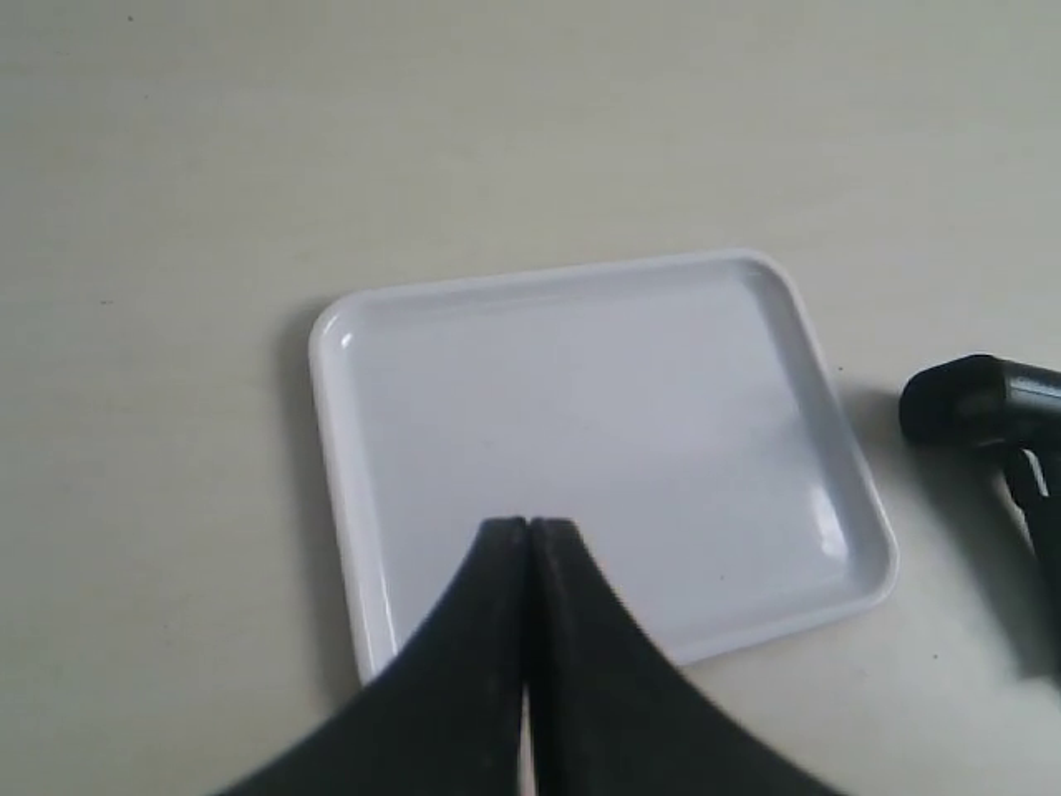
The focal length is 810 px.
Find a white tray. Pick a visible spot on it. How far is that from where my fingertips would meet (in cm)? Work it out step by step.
Where the fingertips would meet: pixel (538, 578), depth: about 12.0 cm
White tray: pixel (647, 402), depth: about 40.6 cm
Forward = object depth - fingertip depth = 40.6 - 12.0 = 28.6 cm
Right of the fingertips: about 5.8 cm
Down from the fingertips: about -1.2 cm
Straight-line distance = sqrt(forward^2 + right^2 + down^2) = sqrt(28.6^2 + 5.8^2 + (-1.2)^2) = 29.2 cm
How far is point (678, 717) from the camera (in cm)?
6.9
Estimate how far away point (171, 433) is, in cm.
34.8
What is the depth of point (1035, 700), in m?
0.395
